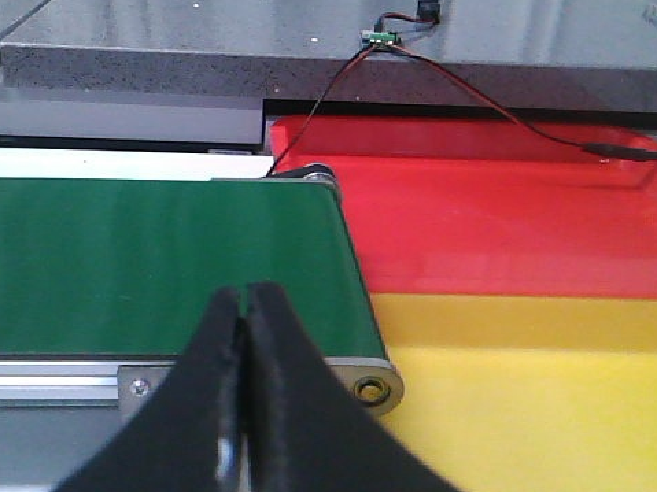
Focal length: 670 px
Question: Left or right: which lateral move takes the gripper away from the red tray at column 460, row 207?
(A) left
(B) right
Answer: A

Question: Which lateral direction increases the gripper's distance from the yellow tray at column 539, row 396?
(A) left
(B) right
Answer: A

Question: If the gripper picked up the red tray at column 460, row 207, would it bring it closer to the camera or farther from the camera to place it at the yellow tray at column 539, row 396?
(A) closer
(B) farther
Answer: A

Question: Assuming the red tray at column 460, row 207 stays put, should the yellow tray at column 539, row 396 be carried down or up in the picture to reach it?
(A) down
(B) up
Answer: B

